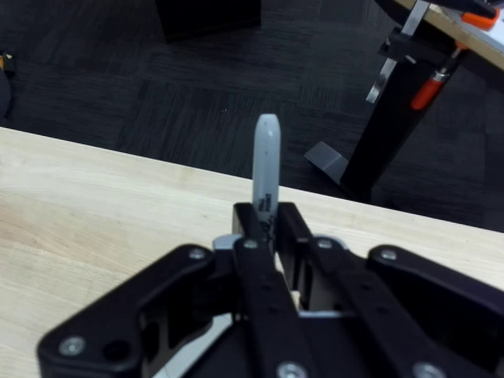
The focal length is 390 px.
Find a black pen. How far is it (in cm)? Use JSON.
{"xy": [267, 168], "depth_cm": 16.0}
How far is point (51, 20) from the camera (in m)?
1.680
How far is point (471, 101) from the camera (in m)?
1.295
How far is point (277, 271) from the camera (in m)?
0.105
